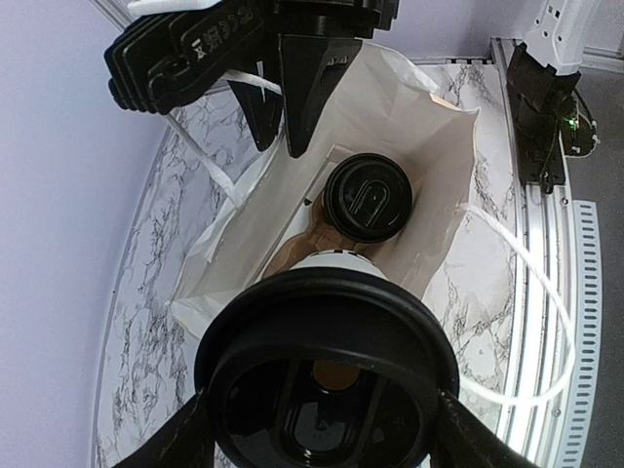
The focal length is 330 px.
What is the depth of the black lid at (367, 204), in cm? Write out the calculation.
Real size ≈ 7.8 cm
Edge pixels: (367, 153), (367, 242)
Size in the image = 242 − 153 = 89 px
Depth = focal length × real size / size in the image = 330 × 7.8 / 89 = 28.9 cm
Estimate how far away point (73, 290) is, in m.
0.53
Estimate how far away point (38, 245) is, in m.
0.46
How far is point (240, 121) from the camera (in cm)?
61.6
